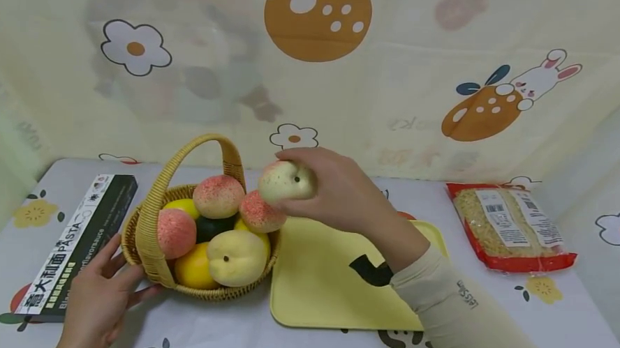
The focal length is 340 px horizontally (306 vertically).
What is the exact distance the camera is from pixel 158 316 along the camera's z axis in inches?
19.18

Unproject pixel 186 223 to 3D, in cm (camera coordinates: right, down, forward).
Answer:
(-16.5, 7.4, 45.6)

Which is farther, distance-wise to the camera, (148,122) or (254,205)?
(148,122)

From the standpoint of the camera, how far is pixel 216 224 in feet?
1.791

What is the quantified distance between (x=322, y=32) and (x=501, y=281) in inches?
21.16

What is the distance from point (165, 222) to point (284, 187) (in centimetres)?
17.0

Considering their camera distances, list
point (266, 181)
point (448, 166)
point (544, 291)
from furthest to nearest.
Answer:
point (448, 166) > point (544, 291) > point (266, 181)

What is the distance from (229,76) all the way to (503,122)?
0.476 meters

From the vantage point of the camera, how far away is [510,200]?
68.7cm

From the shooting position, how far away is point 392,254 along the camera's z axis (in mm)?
355

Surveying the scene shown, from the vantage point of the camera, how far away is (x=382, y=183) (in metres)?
0.738

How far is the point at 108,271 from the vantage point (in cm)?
45.3

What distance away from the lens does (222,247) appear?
0.437 m

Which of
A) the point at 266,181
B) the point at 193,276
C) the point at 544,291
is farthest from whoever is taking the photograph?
the point at 544,291

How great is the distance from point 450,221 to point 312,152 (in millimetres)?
426

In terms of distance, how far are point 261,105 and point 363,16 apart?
0.717ft

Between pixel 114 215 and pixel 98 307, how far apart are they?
23.2cm

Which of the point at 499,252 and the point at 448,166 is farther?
the point at 448,166

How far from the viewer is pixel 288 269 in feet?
1.843

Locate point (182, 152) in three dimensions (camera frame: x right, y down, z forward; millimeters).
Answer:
(-143, -26, 383)

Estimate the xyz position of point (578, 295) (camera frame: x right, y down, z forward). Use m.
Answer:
(0.468, 0.237, 0.600)

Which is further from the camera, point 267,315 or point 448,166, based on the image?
point 448,166

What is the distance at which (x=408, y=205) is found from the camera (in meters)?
0.706
